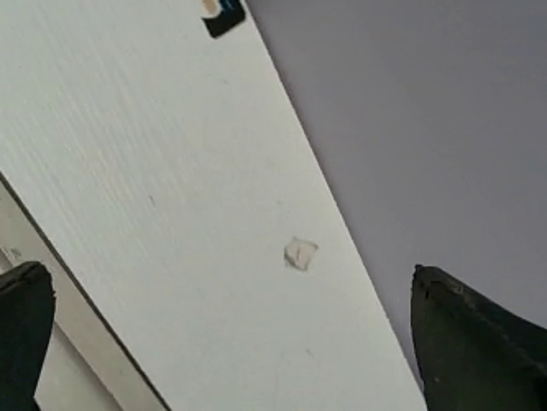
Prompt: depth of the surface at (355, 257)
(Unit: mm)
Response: 487mm

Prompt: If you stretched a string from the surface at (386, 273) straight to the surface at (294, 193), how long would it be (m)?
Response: 0.103m

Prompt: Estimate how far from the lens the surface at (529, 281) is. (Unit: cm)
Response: 41.6cm

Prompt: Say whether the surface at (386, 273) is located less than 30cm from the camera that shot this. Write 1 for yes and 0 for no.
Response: 0

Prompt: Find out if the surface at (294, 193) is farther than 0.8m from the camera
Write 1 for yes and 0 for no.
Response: 0

